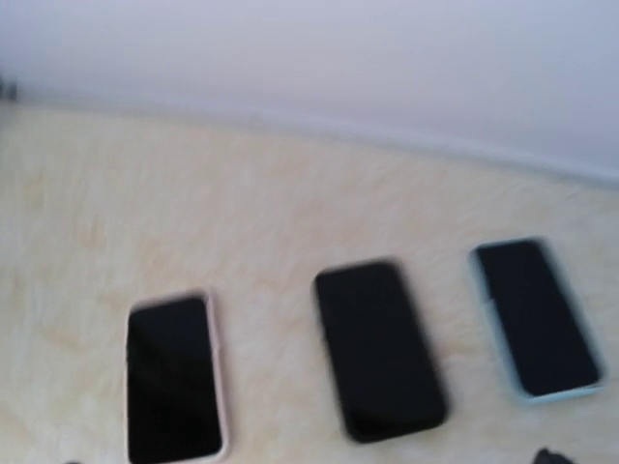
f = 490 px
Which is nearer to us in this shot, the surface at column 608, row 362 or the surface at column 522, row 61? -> surface at column 608, row 362
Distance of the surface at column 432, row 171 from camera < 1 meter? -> Yes.
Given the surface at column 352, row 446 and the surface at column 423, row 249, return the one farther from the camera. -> surface at column 423, row 249
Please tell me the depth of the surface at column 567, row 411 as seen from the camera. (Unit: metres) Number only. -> 0.321
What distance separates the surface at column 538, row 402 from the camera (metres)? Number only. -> 0.329
